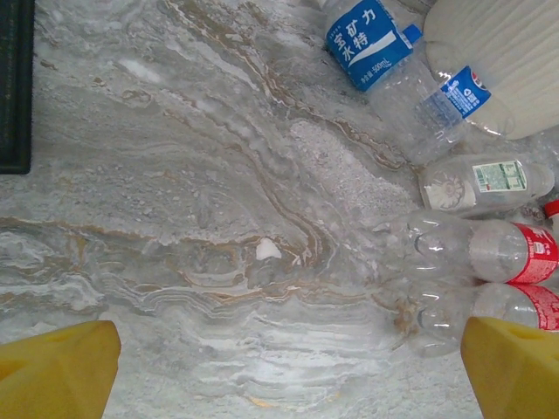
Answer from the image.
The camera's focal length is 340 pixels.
(1) Gripper aimed at the label at 365,41, within 2 inches? Answer yes or no.
Solution: No.
(2) how much further does the gripper need to advance to be level with the blue-capped bottle at 425,104
Report lengths in inches. Roughly is fine. Just the number.
Solution: 11
(3) How far must I translate sideways so my jaws align with the blue-capped bottle at 425,104 in inches? Roughly is fine. Just the number. Use signs: + is right.
Solution: 5
(4) From the fingertips, how far forward (along the gripper axis) is the label at 365,41 in inches? Roughly is fine. Just the number.
Solution: 11
